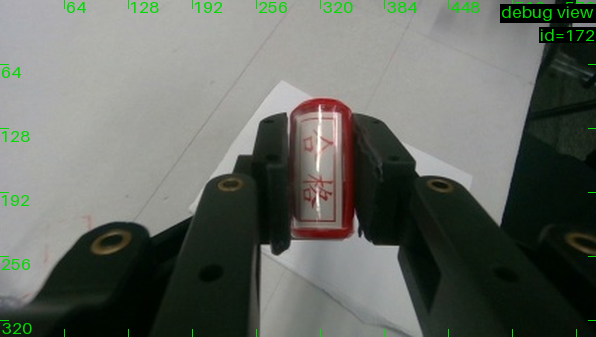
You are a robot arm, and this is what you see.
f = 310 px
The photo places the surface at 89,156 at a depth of 19 cm.
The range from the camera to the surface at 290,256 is 18 cm.
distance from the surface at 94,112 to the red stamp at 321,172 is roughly 18 cm
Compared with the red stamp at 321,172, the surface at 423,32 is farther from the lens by 15 cm.
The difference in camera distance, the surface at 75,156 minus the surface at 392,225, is 10 cm.
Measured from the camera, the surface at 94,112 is 20 cm away.
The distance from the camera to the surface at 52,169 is 19 cm.
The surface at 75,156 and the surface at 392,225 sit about 20 cm from each other.
